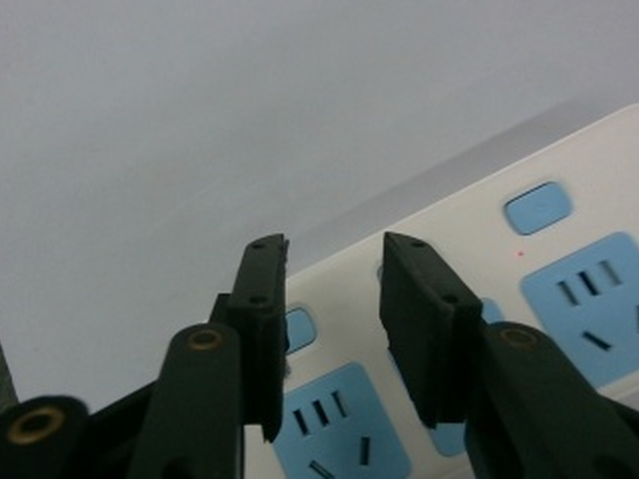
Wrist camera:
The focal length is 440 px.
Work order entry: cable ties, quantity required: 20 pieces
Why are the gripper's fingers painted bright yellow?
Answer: The gripper's fingers are black rather than bright yellow.
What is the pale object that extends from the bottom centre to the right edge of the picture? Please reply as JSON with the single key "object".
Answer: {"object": "power strip"}
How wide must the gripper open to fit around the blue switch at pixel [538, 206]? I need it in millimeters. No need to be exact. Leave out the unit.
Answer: 12
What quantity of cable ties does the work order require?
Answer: The work order requires 20 pieces.
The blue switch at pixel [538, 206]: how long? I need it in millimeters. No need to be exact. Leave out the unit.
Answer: 19
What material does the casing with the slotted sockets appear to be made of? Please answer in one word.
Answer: Plastic
